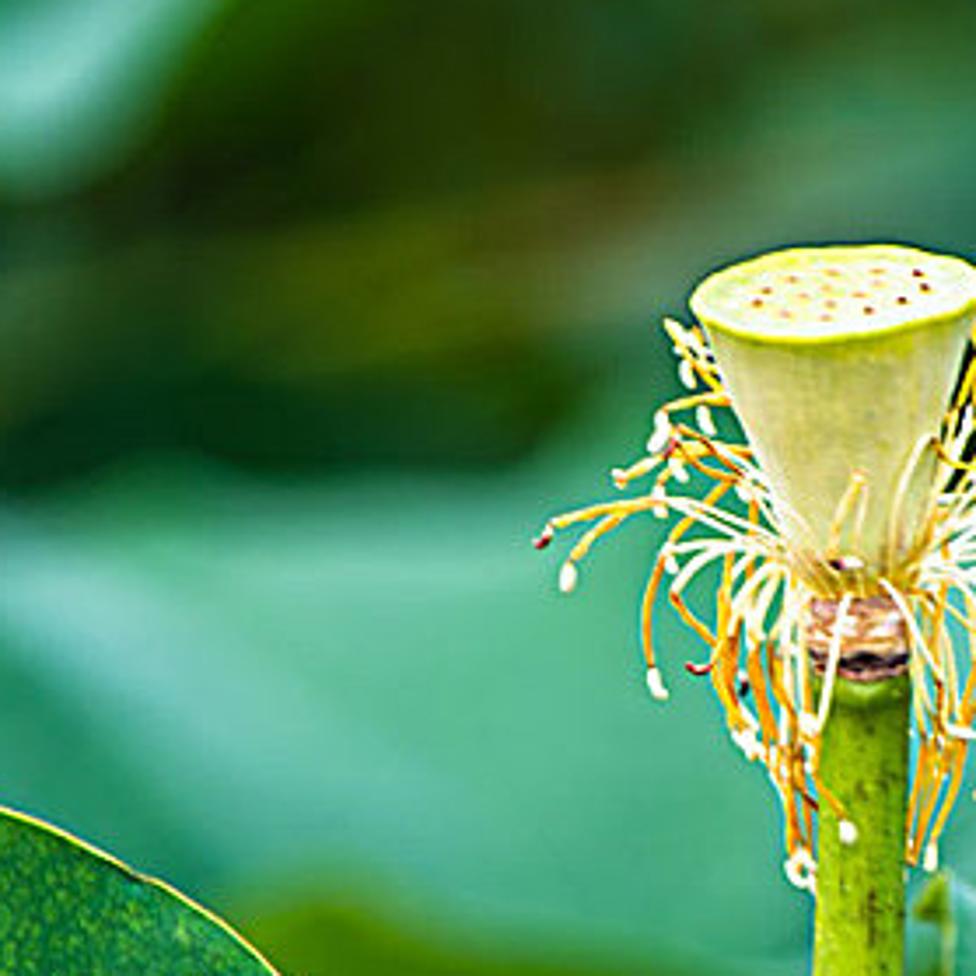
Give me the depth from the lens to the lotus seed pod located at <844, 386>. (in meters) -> 0.458 m
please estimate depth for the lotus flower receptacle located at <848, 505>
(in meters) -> 0.472 m
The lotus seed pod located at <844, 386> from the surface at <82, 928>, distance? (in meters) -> 0.121 m
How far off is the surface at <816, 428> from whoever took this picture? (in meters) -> 0.463 m
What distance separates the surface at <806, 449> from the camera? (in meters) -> 0.466 m
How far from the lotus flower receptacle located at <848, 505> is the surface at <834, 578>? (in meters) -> 0.014 m
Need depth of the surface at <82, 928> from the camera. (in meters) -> 0.486 m
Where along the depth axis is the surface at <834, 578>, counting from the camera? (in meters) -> 0.482 m
